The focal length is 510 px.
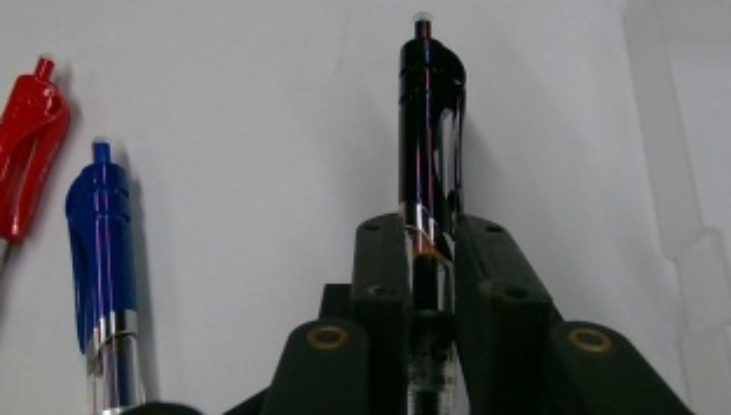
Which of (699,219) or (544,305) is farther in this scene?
(699,219)

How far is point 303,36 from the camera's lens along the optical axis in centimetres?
16.9

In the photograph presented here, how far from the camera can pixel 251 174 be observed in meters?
0.148

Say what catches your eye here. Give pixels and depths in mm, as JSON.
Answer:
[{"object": "black pen", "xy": [427, 137], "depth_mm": 98}]

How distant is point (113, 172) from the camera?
14.0 centimetres

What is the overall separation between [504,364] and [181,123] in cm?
12.4

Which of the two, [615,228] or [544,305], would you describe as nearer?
[544,305]

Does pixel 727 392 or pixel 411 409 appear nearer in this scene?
pixel 411 409

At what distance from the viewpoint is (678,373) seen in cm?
12.1

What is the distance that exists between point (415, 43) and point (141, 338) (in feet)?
0.322

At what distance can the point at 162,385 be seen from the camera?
12.4 cm

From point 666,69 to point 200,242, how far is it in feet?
0.452

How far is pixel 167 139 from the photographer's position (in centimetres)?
15.4

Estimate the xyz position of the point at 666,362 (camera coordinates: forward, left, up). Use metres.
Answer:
(0.123, -0.074, -0.038)

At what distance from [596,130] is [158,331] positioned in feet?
0.445

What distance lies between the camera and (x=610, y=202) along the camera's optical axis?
14.1 cm

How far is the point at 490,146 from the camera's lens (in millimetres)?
149

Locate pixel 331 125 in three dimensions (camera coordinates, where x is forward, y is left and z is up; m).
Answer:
(0.154, 0.010, 0.025)
